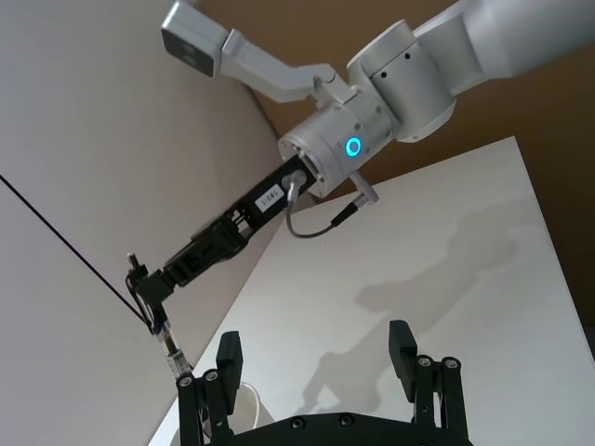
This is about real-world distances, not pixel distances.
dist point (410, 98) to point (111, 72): 52.8 cm
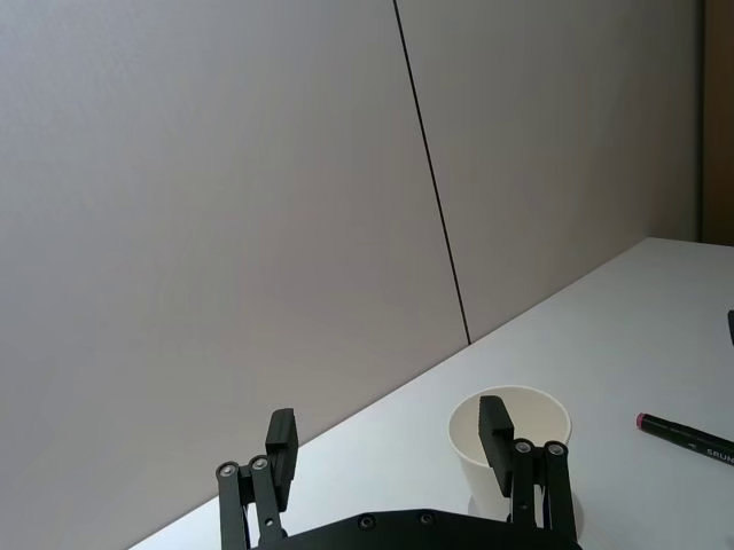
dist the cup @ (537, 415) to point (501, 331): 30.1 cm
